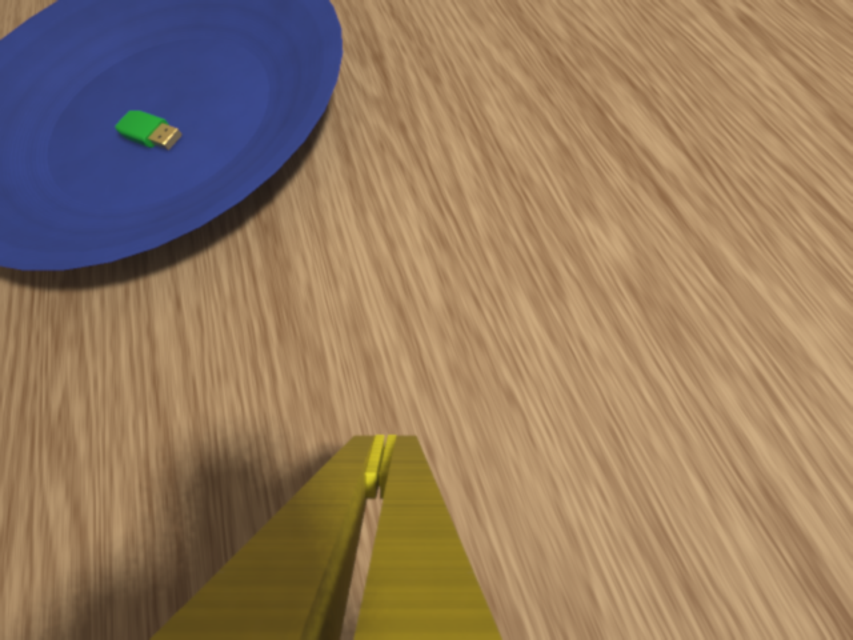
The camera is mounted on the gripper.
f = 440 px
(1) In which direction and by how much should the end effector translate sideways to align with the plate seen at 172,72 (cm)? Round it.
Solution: My estimate is 14 cm to the left.
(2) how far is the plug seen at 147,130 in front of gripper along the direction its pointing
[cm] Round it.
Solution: About 15 cm along the axis.
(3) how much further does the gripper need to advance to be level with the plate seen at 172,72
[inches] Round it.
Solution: Roughly 7 in ahead of the tips.
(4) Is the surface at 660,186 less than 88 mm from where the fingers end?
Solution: no
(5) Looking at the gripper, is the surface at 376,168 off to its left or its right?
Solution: Left, I think.
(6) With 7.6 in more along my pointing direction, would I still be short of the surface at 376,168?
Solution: no
